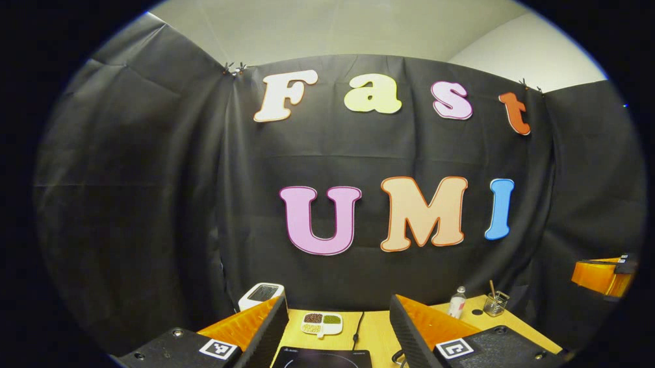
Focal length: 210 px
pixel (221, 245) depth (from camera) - 787 millimeters.
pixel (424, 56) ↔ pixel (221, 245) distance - 1440 millimeters.
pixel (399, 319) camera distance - 105 millimeters.
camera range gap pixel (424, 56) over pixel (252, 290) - 194 millimeters.
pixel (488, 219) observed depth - 637 millimeters.
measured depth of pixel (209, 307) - 618 millimeters.
